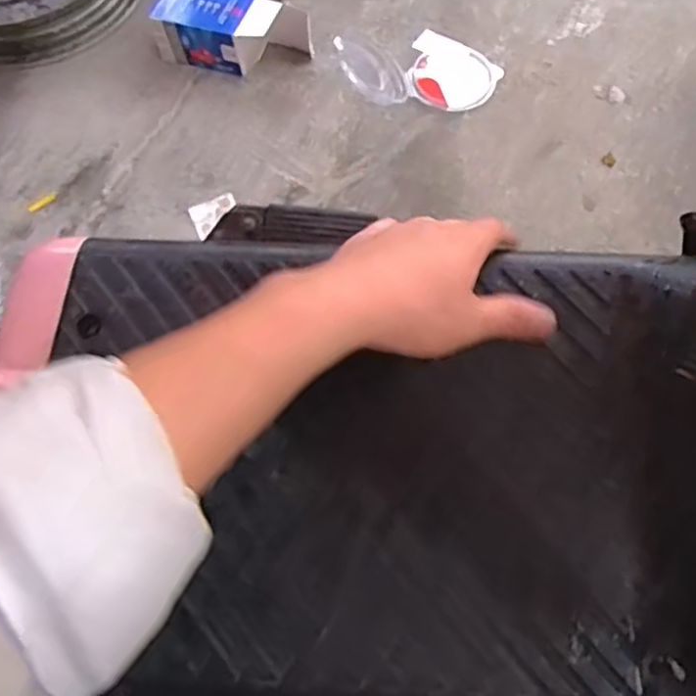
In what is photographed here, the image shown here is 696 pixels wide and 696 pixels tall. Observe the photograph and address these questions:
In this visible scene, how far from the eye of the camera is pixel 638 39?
0.89 metres

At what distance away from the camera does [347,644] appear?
40.4 cm

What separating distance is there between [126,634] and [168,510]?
0.152 feet

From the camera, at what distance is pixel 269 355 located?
310 mm

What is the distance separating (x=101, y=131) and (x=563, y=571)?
73.8cm

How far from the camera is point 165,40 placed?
2.844 feet

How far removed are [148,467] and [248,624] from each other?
16.4 cm

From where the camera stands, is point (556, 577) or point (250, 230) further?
point (250, 230)

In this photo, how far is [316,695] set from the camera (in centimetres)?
40.8

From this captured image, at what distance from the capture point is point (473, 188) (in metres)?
0.82

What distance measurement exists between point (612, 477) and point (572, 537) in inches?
1.49

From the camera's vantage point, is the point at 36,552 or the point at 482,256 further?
the point at 482,256

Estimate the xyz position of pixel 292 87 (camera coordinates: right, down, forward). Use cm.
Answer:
(-7.5, -35.2, 89.0)

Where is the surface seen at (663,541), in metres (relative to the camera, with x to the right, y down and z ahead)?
(0.165, 0.095, 0.381)

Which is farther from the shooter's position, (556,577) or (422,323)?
(556,577)

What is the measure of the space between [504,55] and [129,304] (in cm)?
68.4

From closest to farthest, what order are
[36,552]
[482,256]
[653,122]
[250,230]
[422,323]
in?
[36,552]
[422,323]
[482,256]
[250,230]
[653,122]

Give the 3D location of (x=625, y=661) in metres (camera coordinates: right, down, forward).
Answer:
(0.142, 0.151, 0.388)

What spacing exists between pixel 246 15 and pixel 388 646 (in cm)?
74.3

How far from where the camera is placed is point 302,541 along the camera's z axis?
412 millimetres

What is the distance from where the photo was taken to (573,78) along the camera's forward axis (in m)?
0.87

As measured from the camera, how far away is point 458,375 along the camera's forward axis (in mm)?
407

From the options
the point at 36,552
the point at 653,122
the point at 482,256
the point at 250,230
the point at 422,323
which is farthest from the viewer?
the point at 653,122
